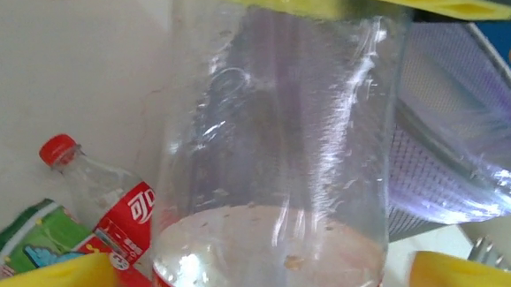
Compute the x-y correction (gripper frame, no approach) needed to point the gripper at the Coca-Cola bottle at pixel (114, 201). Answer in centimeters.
12.1 centimeters to the left, then 10.0 centimeters down
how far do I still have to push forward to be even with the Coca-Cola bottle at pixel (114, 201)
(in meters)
approximately 0.171 meters
